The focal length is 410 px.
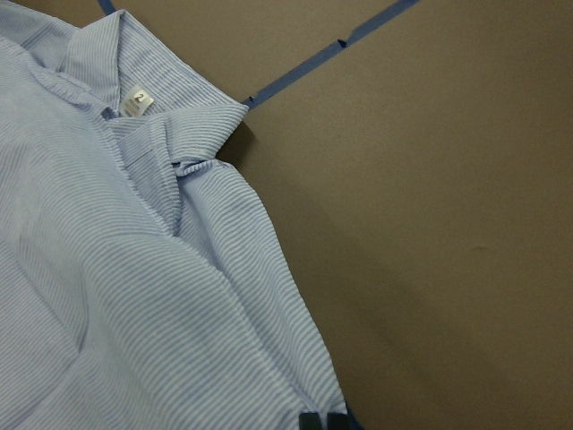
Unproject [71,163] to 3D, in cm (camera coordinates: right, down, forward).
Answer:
(-12.4, -2.9, 23.7)

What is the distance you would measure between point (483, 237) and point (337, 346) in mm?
99

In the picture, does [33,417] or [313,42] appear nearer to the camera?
[33,417]

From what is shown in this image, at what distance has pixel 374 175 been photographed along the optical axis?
0.253 m

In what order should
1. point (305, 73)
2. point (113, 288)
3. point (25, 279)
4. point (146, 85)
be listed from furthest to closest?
point (146, 85), point (305, 73), point (25, 279), point (113, 288)

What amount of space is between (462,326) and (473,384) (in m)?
0.028

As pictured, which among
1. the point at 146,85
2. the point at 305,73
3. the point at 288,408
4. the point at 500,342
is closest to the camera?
the point at 288,408

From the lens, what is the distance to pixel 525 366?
20.3 cm

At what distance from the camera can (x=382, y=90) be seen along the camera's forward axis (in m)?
0.271

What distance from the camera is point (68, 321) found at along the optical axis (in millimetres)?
224

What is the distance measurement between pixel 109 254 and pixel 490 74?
0.796 ft

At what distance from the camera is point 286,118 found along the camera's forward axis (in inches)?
10.88

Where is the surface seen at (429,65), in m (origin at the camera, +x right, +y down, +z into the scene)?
(0.092, -0.096, 0.270)

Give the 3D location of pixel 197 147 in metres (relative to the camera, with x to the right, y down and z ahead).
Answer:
(-0.058, -0.043, 0.267)

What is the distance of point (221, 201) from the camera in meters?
0.237

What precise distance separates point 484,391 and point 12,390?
0.245 metres

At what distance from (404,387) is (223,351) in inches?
4.00

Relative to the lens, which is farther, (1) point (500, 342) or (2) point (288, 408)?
(1) point (500, 342)

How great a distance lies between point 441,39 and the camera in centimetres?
27.5

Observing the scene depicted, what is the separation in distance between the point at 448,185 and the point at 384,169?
38 mm

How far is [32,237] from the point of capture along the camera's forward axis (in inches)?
9.03

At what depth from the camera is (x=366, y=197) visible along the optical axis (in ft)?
0.816

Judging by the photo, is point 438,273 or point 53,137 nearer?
point 438,273
